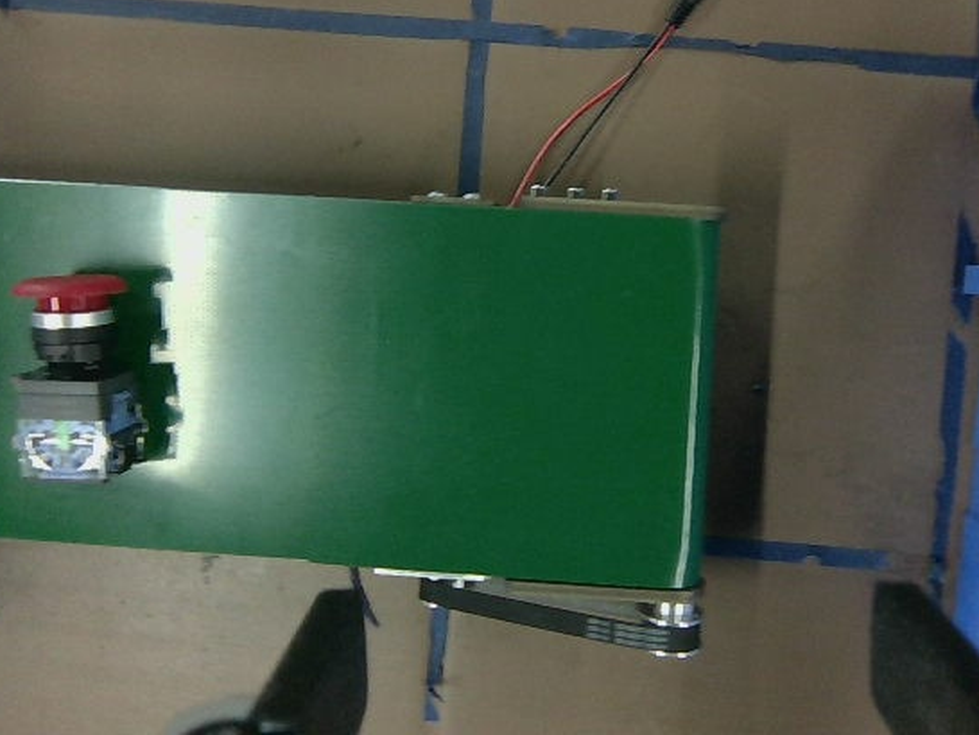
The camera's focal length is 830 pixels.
Find the left/right offset of the red-capped button relative to the tips of the gripper. [cm] Round it. Answer in JSON. Use signs: + is right. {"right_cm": -20}
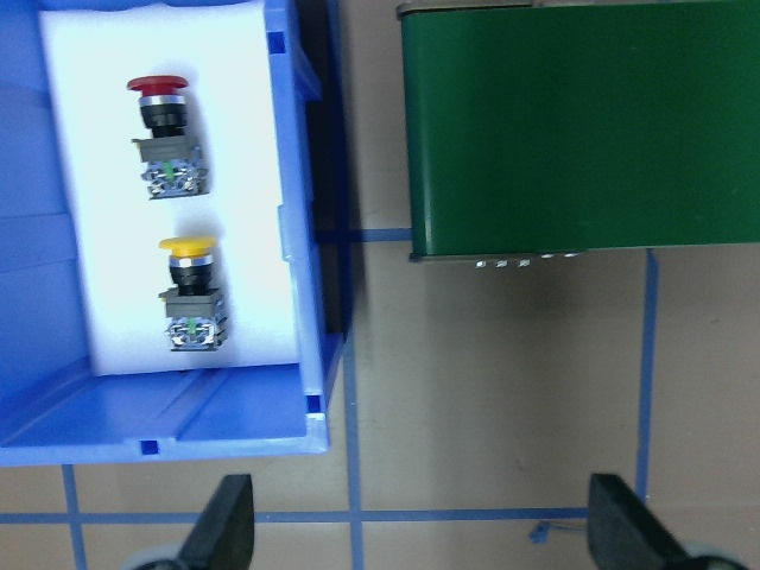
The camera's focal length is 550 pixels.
Find the left/right offset of the yellow-capped button relative to the tips of the gripper. [cm] Round it. Answer in JSON. Use signs: + is right. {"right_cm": -14}
